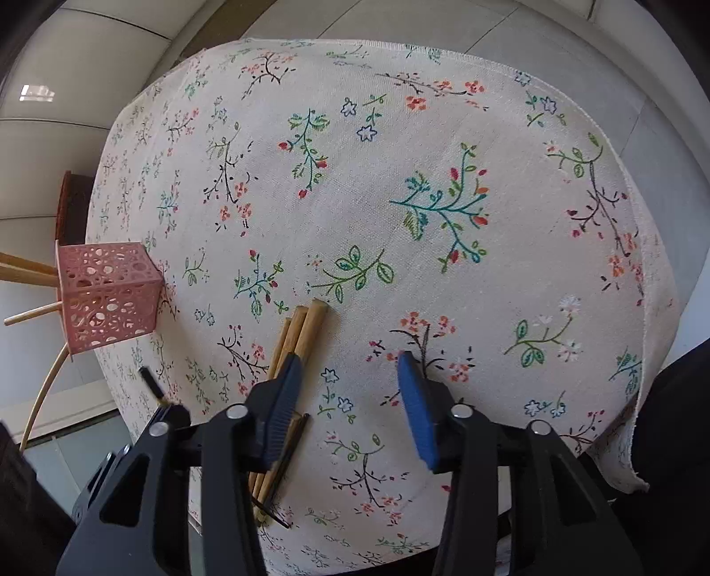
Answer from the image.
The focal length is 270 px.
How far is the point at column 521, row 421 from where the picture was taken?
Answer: 10.3 cm.
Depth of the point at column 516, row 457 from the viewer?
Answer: The camera is 6.1 cm from the point at column 516, row 457.
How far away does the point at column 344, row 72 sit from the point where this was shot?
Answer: Maybe 11.7 cm.
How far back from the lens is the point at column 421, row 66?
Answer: Its depth is about 11.5 cm.
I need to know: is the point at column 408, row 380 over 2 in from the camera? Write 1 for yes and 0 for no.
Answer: 1
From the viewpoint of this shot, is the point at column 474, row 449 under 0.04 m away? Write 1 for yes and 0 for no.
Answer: 0
